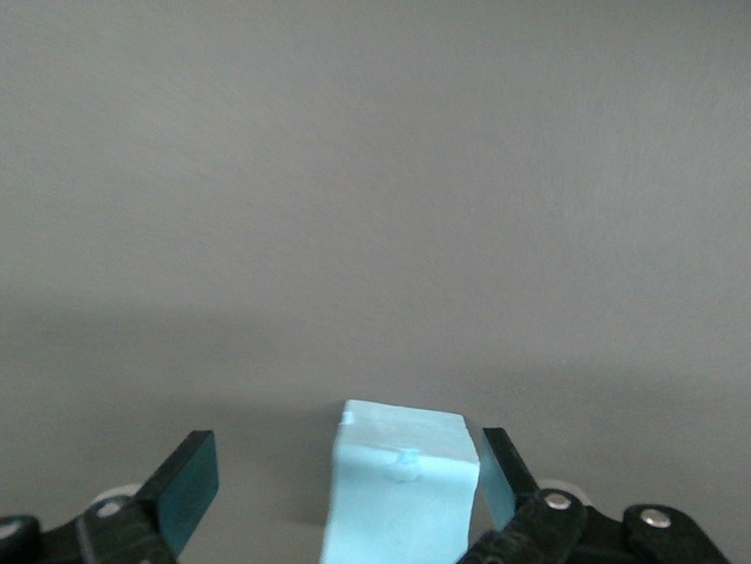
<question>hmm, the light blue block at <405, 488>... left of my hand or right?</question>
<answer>right</answer>
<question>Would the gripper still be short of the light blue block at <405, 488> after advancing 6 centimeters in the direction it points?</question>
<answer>no</answer>
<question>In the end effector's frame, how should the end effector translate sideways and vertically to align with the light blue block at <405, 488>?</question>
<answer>2.2 centimeters right / 2.8 centimeters down</answer>
